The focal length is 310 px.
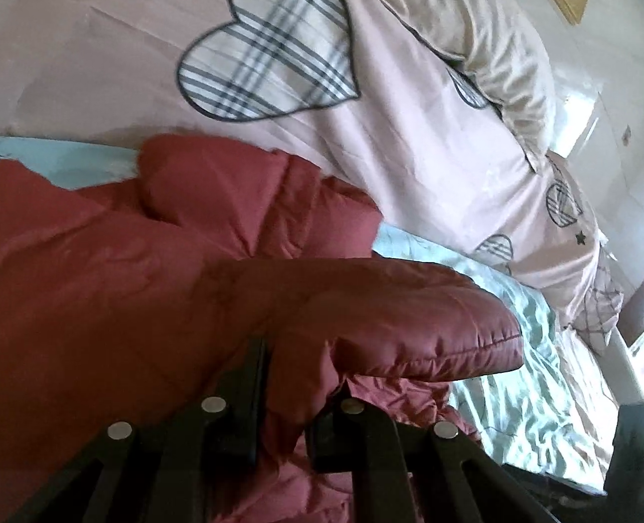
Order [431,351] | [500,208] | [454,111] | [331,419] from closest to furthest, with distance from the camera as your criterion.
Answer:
[331,419] → [431,351] → [454,111] → [500,208]

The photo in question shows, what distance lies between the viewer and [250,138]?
319 millimetres

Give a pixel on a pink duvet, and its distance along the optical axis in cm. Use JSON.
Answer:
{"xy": [96, 40], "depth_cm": 18.1}

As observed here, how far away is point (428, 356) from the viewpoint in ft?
0.325

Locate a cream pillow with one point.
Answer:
[495, 40]

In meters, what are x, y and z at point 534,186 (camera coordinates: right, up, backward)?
(0.509, 0.174, -0.587)

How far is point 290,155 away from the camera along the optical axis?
30.6 cm

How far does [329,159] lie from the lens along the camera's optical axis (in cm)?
37.1

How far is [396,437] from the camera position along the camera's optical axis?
0.222 ft

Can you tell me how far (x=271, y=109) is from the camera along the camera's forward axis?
0.301 meters

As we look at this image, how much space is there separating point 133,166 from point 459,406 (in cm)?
47.6

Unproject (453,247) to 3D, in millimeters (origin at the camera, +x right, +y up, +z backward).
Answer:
(251, 26, -551)

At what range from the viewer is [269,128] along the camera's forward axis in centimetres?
31.7

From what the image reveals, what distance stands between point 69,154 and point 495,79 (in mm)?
611

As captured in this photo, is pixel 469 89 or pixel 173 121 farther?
pixel 469 89

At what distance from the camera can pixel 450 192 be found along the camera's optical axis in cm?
46.1

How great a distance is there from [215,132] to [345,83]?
15.5 cm

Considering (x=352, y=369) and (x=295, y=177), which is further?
(x=295, y=177)

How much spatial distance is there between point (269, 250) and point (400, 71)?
0.269m
